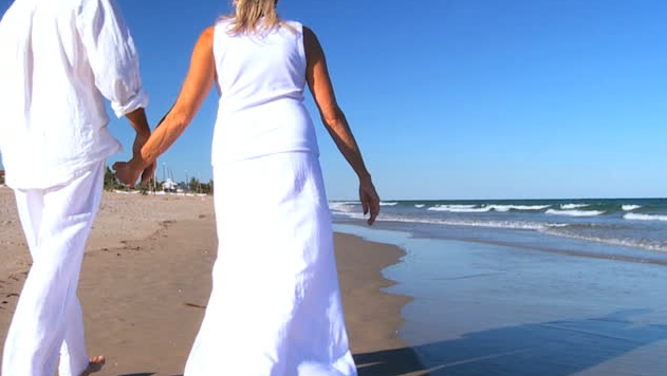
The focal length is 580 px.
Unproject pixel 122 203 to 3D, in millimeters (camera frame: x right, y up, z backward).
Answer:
(-9896, -708, -27208)

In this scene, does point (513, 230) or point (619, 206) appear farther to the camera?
point (619, 206)

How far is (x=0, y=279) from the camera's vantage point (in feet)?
17.1

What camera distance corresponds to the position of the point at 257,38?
233 cm

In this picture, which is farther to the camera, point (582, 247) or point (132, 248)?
point (582, 247)

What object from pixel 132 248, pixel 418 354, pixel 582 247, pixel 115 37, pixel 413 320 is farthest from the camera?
pixel 582 247

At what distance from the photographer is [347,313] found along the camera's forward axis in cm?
481

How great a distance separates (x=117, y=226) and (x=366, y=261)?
21.7ft

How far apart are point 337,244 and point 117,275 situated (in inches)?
246

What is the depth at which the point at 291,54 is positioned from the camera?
7.71 feet

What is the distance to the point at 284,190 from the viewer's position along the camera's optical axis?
90.4 inches

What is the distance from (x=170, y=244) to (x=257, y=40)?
778cm

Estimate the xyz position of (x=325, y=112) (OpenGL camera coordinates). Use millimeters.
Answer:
(-38, 331, -2543)

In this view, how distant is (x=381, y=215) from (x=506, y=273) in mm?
22492

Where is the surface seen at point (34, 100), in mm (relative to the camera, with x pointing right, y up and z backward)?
(-1175, 343, -2265)

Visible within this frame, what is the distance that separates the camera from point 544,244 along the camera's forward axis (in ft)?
40.0

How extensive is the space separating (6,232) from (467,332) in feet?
26.6

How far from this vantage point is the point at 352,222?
23510mm

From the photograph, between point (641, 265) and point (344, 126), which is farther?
point (641, 265)

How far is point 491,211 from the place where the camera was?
4028 centimetres

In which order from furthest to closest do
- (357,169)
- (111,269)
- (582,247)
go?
(582,247)
(111,269)
(357,169)

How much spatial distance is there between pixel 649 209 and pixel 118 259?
1519 inches

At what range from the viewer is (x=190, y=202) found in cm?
4351
